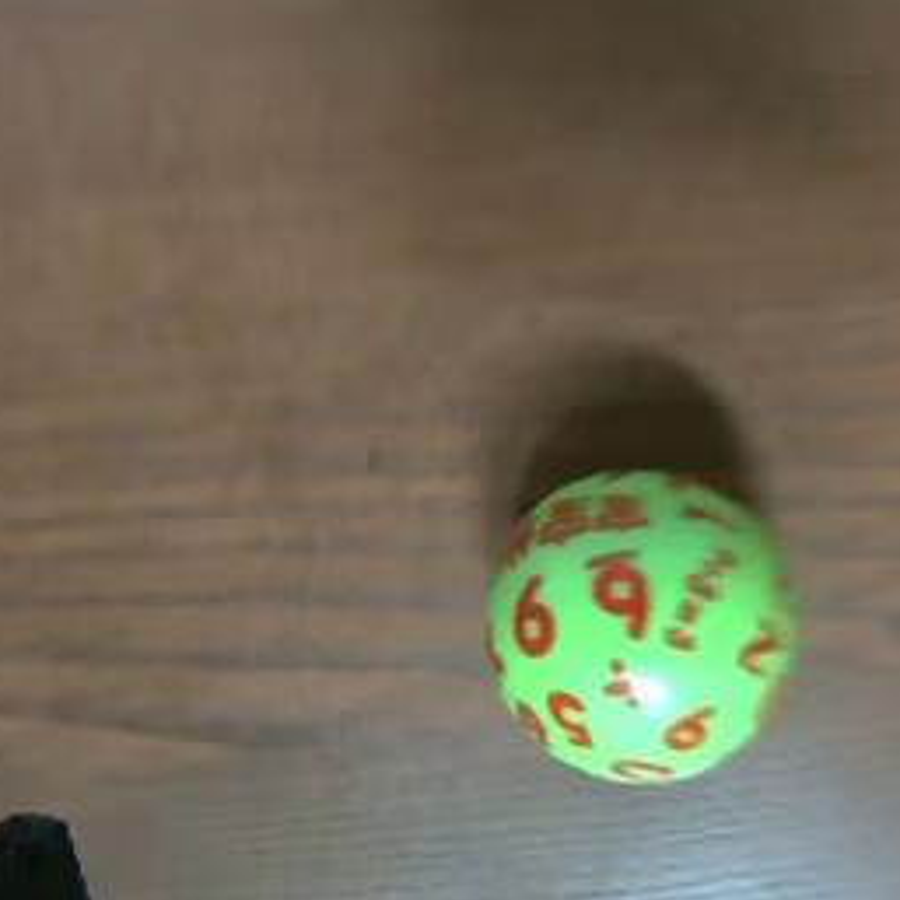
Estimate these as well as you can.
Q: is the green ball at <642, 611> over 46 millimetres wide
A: yes
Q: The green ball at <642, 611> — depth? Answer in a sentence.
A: The camera is separated from the green ball at <642, 611> by 21.8 centimetres.
